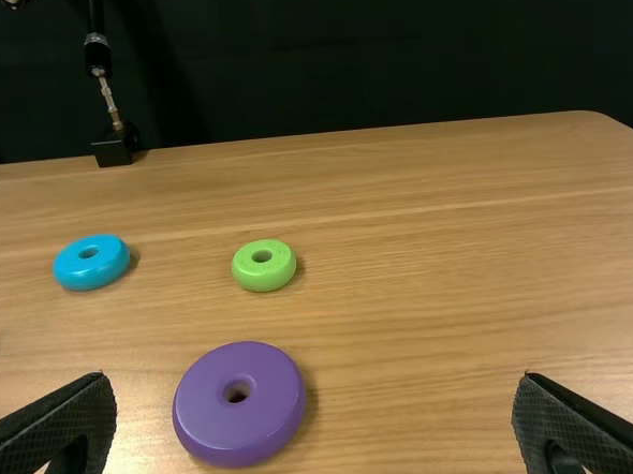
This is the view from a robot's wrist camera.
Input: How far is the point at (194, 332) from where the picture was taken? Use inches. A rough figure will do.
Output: About 12 in
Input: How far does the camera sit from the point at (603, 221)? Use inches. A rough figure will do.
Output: About 15 in
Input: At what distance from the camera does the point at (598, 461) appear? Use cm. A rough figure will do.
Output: About 7 cm
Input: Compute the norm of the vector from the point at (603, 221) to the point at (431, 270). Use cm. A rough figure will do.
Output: About 18 cm
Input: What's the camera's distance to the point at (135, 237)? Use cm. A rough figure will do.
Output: About 42 cm
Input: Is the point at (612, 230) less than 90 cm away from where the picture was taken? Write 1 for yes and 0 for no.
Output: 1
